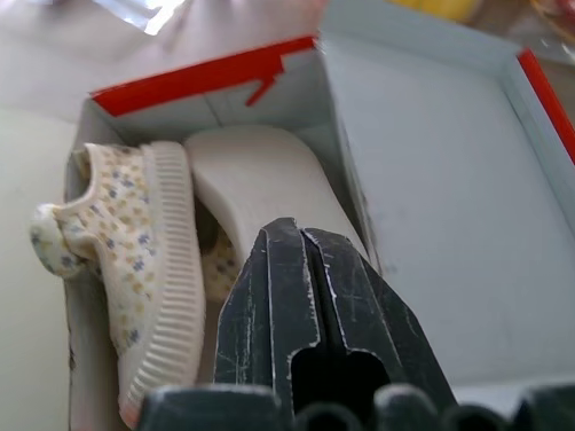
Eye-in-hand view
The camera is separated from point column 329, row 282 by 0.07 m.
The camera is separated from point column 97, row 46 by 0.38 m.
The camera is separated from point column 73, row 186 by 0.24 m.
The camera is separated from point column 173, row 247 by 0.22 m.
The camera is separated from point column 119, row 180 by 0.24 m.
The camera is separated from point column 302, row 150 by 0.26 m.
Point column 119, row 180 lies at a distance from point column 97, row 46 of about 0.20 m.
